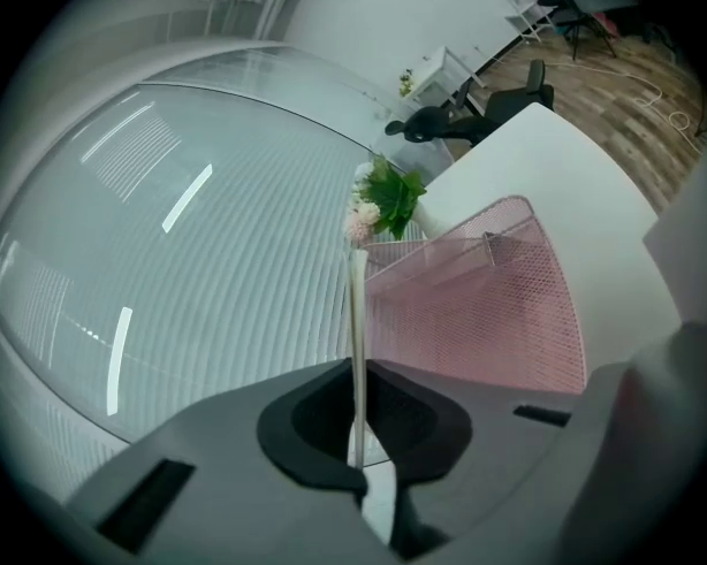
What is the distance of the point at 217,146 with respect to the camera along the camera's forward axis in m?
0.337

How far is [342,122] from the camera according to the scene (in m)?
0.661

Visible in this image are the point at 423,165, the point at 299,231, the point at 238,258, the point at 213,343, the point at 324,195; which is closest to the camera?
the point at 213,343

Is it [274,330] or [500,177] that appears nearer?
[274,330]

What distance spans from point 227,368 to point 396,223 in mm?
428

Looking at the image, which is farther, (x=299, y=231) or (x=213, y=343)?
(x=299, y=231)

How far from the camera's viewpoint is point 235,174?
34.7cm

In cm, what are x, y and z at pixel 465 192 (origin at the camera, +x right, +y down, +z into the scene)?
(36.6, -29.3, 46.7)

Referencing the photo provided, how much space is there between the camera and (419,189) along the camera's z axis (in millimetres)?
341

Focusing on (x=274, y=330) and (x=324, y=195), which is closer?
(x=274, y=330)

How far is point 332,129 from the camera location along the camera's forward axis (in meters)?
0.596

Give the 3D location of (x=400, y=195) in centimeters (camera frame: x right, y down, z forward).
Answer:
(10.0, -18.9, 34.3)

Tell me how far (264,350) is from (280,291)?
115 mm

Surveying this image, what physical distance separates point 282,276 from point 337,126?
2.512 feet

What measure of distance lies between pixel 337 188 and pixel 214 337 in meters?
0.494

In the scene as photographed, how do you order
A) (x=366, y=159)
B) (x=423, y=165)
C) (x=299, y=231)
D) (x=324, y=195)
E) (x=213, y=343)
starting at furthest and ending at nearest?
(x=423, y=165), (x=366, y=159), (x=324, y=195), (x=299, y=231), (x=213, y=343)

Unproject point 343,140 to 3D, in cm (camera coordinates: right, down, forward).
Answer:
(-4.4, -59.3, 60.2)

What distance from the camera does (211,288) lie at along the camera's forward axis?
269mm

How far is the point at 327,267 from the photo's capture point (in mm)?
394

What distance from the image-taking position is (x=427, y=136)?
585mm

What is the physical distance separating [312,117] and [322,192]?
474 mm

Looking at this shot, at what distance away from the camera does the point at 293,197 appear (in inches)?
16.01

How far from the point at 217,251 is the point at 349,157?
1.866 feet
